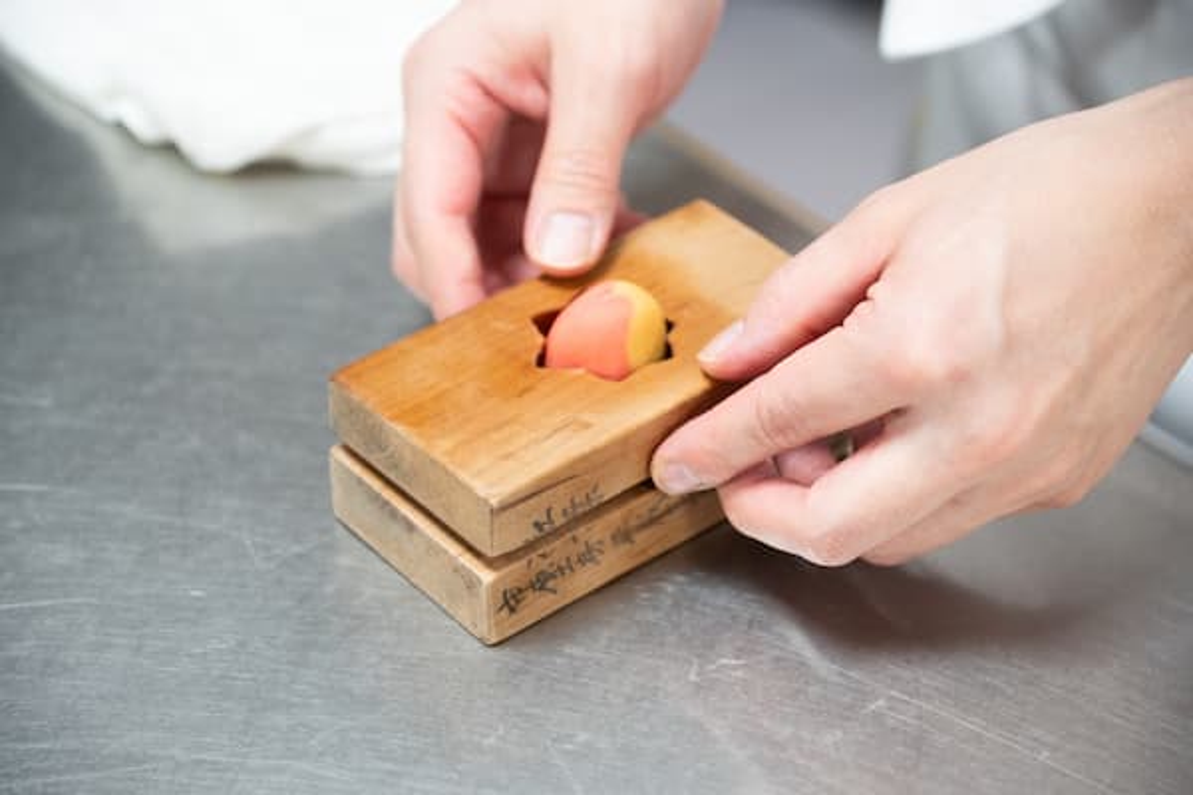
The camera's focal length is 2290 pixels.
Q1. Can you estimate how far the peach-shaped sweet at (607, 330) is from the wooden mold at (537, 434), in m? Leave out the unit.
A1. 0.044

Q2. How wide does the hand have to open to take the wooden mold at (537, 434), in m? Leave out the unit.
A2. 0.093

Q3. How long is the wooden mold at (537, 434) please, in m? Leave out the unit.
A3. 0.147

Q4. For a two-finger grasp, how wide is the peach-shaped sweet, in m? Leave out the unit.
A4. 0.036

